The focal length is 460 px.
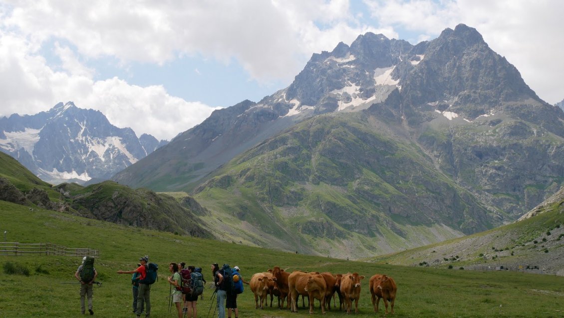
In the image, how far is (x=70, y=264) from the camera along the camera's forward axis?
174 ft

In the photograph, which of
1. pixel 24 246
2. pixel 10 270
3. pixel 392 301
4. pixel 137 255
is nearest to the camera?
pixel 392 301

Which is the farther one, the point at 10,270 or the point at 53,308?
the point at 10,270

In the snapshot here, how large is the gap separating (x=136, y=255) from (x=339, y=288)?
4948 centimetres

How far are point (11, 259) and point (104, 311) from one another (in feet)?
80.3

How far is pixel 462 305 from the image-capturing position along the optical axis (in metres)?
43.6

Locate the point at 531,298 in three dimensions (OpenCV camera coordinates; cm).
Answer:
(2816, 1570, 5181)

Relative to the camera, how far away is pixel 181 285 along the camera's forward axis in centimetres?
3131

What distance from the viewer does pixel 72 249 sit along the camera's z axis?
226 ft

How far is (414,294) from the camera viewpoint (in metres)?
56.3

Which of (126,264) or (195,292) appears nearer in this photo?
(195,292)

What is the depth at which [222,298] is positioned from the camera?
30.6 meters

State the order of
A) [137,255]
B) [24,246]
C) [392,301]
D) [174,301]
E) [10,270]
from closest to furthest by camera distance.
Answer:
[174,301] < [392,301] < [10,270] < [24,246] < [137,255]

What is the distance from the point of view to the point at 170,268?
1304 inches

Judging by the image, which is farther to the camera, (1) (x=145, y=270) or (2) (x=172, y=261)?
(2) (x=172, y=261)

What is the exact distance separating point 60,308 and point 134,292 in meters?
5.28

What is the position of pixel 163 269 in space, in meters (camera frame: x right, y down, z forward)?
(-17.69, 16.57, 68.75)

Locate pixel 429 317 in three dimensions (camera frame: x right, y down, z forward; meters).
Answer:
(11.23, 12.03, 34.94)

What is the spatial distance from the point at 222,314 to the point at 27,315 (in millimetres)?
12055

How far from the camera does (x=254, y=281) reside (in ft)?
132

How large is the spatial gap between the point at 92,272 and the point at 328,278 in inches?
730

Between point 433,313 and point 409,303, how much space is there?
9197mm

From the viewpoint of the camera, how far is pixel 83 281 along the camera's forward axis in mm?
31328
